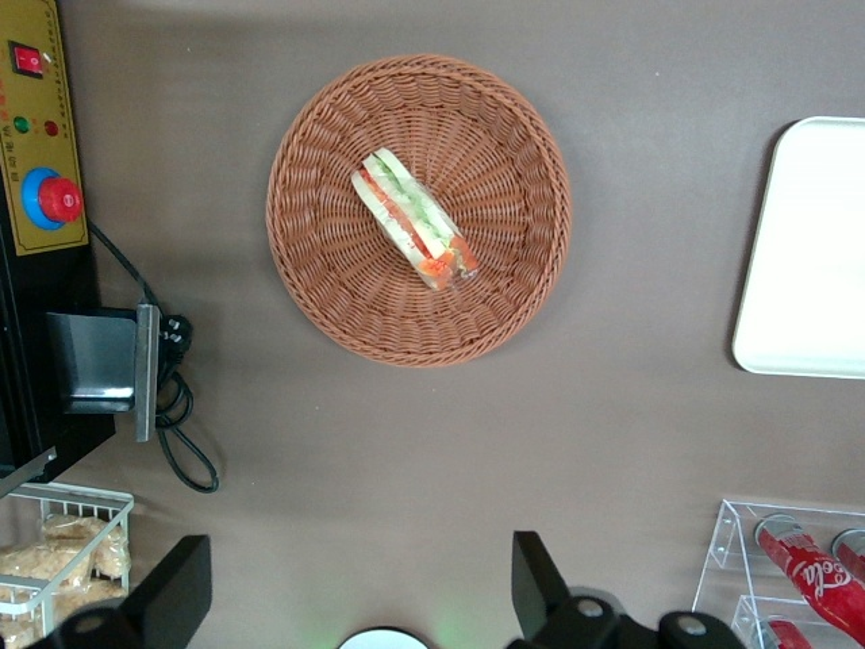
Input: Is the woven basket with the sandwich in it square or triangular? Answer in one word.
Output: Round
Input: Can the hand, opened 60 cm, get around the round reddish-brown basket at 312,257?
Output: yes
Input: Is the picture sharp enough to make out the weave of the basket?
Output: Yes, the image is in good focus and the individual strands of the weave are easy to see.
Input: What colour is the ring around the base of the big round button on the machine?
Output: Bright blue
